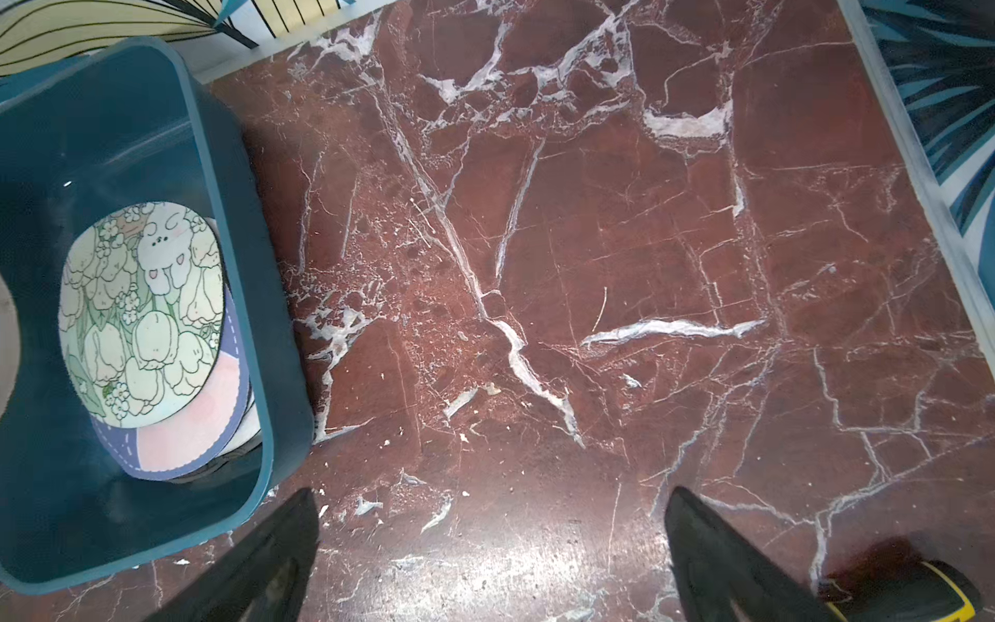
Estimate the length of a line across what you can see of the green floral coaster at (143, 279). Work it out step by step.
True span ≈ 17.8 cm
Edge pixels: (141, 203), (141, 426)
Span in the image = 426 − 203 = 223 px
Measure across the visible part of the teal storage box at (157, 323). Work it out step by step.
True span ≈ 34.8 cm
Edge pixels: (157, 40), (157, 557)
Span in the image = 557 − 40 = 517 px
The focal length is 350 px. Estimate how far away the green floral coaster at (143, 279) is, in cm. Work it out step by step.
Depth = focal length × true span / span in the image = 350 × 17.8 / 223 = 27.9 cm
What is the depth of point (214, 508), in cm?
27.2
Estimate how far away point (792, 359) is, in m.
0.25
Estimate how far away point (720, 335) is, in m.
0.26
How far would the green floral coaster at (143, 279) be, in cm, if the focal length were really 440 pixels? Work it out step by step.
Depth = focal length × true span / span in the image = 440 × 17.8 / 223 = 35.1 cm
